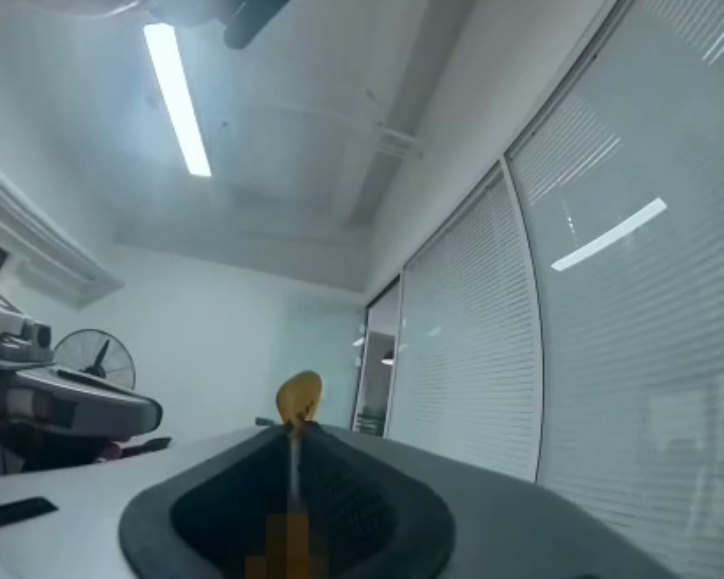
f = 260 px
1. Depth reading at the spot at pixel 177,201?
2.56 m
2. Estimate the distance that separates the spot at pixel 132,338 and the spot at pixel 74,303.
0.89 m
3. Which is more close to camera, the spot at pixel 134,99 or the spot at pixel 161,81?
the spot at pixel 161,81
4. The spot at pixel 439,219 is less than 1.1 m from camera, true?
no
5. The spot at pixel 356,405 — depth?
2.44 m
6. The spot at pixel 132,338 is how far from the camera?
1.99 m
7. How far apart are the spot at pixel 356,405 and the spot at pixel 177,201 in real space, point to point?
3.03 m
8. Depth to the spot at pixel 74,303, please.
1.82 m
